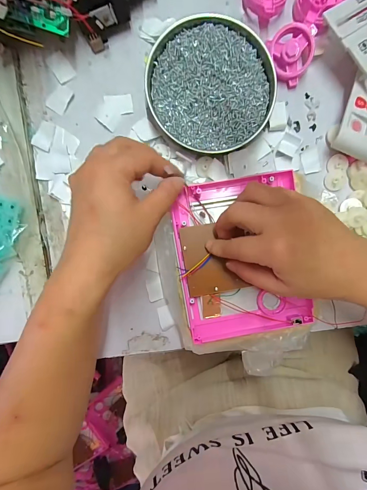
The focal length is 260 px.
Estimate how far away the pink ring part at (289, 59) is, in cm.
29.4
